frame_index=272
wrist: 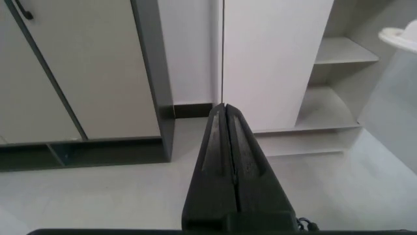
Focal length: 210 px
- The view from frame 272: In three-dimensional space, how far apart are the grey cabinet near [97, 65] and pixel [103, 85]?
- about 5.5 cm
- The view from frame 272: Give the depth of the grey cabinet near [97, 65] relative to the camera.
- about 50.7 cm
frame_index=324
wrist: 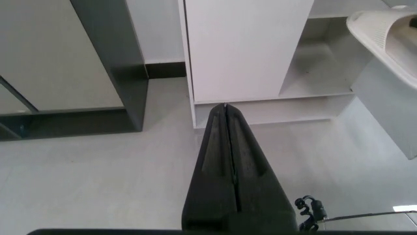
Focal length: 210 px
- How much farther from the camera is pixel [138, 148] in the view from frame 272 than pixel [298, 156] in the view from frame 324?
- 12.1 cm
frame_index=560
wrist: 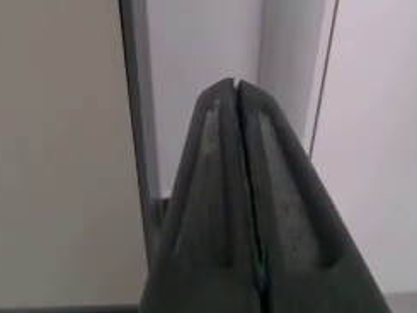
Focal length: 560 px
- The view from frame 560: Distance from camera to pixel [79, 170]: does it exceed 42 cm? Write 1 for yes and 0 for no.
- 1
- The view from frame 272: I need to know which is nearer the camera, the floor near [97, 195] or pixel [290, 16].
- pixel [290, 16]
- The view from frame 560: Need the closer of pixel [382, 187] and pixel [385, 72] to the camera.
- pixel [385, 72]
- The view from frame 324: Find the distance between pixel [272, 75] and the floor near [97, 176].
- about 55.5 cm
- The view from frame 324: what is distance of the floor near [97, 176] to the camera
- about 61.6 cm
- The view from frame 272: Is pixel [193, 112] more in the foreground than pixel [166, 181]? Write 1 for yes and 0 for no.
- 0
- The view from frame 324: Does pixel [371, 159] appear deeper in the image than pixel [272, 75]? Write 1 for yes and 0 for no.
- 1
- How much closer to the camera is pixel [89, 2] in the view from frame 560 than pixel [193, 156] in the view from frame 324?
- 19.7 cm
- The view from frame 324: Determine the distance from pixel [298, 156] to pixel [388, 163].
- about 26.3 cm
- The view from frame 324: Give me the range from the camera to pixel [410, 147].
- about 46.0 cm
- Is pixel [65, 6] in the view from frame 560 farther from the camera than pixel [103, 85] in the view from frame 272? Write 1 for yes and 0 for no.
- 0
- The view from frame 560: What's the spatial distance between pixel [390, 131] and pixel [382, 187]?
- about 9.1 cm
